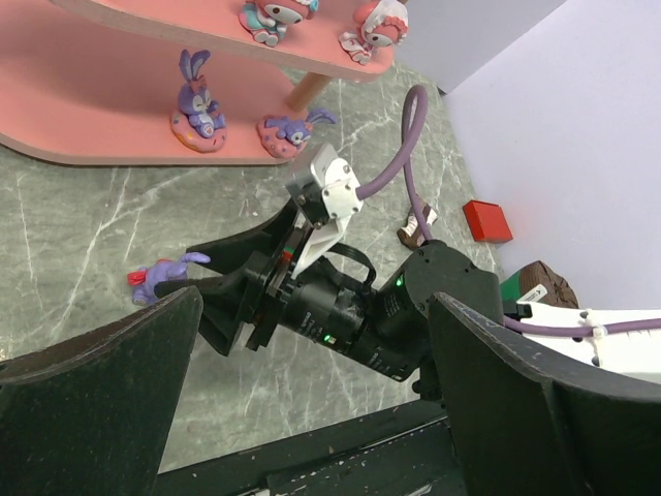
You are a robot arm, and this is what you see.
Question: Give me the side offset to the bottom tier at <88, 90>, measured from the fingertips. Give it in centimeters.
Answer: Roughly 23.1 cm to the left for the bottom tier at <88, 90>.

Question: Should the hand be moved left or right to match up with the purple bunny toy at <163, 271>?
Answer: Looks like left.

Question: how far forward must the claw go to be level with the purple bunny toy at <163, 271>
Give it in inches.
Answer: I'd say 5.1 in.

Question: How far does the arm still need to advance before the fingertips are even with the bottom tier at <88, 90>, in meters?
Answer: Around 0.282 m to go.

